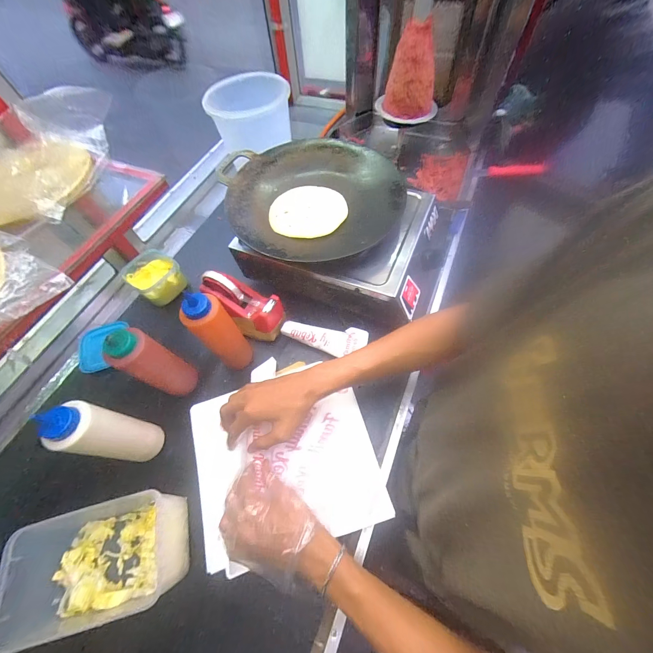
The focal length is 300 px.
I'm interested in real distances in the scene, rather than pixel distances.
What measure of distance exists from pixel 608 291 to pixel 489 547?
22.0 cm

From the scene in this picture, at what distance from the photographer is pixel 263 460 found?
17.90 inches

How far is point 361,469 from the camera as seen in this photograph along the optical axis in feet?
1.539

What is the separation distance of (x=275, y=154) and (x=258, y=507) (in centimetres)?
63.5

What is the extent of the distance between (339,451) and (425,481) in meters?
0.150

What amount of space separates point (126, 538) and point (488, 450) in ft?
1.683

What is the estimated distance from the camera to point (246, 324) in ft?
1.854

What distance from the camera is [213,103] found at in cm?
82.1

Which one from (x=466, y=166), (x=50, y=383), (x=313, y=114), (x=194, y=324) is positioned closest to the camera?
(x=194, y=324)

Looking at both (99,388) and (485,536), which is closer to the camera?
(485,536)

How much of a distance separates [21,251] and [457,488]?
537mm

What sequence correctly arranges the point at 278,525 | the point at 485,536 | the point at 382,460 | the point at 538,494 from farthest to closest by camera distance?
the point at 382,460
the point at 278,525
the point at 485,536
the point at 538,494

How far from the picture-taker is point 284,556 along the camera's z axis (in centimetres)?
35.4

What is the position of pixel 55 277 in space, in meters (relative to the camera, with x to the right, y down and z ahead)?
(-0.301, -0.055, 0.328)

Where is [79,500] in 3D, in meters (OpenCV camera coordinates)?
(-0.488, 0.344, 0.584)

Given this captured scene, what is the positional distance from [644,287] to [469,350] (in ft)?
0.583

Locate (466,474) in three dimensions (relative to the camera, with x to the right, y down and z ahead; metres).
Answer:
(0.142, 0.151, 0.299)

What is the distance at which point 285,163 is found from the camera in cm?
60.0

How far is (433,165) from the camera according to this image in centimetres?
73.2

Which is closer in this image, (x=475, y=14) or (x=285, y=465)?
(x=285, y=465)

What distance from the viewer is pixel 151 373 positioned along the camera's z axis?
1.475 ft

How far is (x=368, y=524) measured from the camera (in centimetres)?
42.9
